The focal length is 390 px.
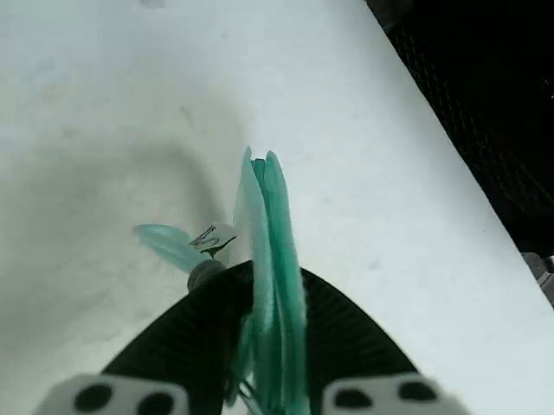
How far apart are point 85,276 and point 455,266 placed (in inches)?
13.64

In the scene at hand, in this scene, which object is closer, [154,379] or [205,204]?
[154,379]

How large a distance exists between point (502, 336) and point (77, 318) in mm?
405

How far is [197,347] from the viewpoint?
9.2cm

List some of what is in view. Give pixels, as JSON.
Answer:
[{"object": "pouch", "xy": [269, 227]}]

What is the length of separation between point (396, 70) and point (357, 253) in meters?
0.205

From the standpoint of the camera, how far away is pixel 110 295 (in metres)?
0.297

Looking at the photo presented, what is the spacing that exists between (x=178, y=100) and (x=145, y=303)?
172 millimetres

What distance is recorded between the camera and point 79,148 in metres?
0.309

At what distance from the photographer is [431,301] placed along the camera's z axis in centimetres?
39.2

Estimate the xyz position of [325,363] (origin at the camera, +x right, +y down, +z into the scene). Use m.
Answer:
(0.009, 0.037, 0.092)

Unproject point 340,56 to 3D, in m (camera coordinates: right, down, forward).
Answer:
(0.056, -0.156, 0.402)

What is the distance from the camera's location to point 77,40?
0.323 meters

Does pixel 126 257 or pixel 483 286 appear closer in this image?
pixel 126 257

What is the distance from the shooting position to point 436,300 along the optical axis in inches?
15.50

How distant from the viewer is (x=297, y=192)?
36.3 centimetres

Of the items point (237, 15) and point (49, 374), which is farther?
point (237, 15)

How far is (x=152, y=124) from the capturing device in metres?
0.330
